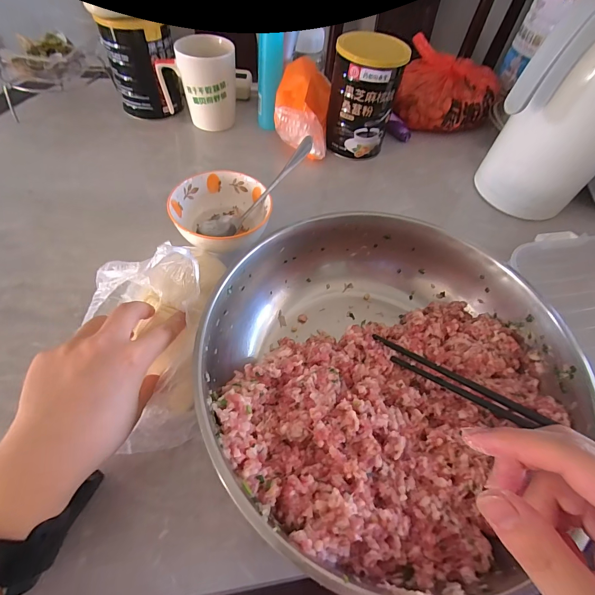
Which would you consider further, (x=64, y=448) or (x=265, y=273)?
(x=265, y=273)

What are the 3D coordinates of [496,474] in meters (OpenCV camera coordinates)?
(0.100, 0.089, 0.168)

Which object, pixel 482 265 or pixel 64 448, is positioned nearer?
pixel 64 448

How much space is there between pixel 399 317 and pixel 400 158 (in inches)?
12.34

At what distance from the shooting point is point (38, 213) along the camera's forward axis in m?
0.41

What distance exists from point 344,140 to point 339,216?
240mm

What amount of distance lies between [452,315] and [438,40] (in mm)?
1039

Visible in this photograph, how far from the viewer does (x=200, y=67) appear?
1.577 ft

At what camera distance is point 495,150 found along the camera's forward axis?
1.590ft

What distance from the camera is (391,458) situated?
243 millimetres

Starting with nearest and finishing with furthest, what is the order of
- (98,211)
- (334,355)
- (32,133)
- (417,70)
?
(334,355) → (98,211) → (32,133) → (417,70)

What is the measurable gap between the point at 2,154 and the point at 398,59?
559 mm

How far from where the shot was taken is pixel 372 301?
1.257 ft

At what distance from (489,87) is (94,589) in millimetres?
837

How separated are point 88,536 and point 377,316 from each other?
31.5 cm

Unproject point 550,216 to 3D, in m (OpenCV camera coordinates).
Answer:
(0.369, -0.118, 0.484)

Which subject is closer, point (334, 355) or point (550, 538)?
point (550, 538)

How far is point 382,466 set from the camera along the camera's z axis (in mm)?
234

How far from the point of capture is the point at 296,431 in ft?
0.79

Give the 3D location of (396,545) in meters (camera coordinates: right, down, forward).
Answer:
(0.063, 0.158, 0.213)

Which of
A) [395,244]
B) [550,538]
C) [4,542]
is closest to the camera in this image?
[550,538]

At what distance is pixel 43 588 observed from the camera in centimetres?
22.2

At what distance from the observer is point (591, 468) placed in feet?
0.43
